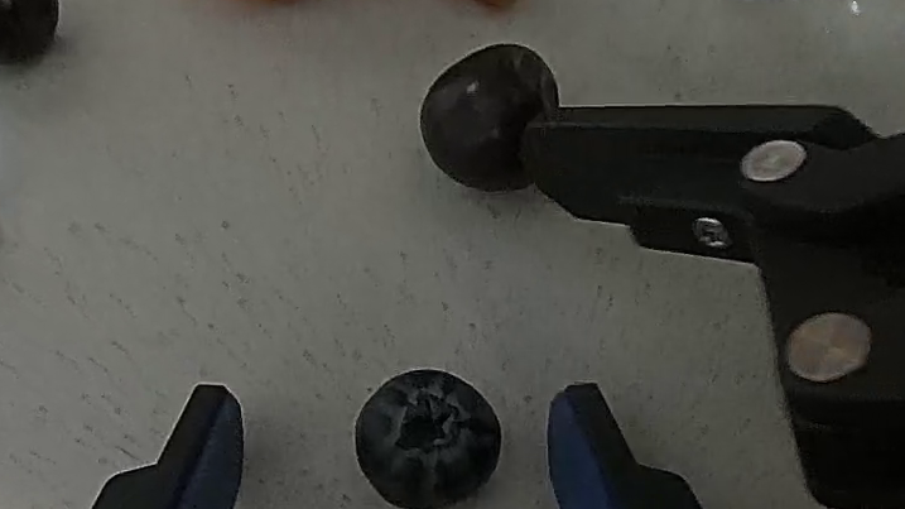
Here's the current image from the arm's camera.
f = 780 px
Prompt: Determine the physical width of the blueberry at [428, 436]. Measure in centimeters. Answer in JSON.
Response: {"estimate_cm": 2.2}

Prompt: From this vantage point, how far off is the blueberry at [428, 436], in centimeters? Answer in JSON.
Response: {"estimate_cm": 11.3}

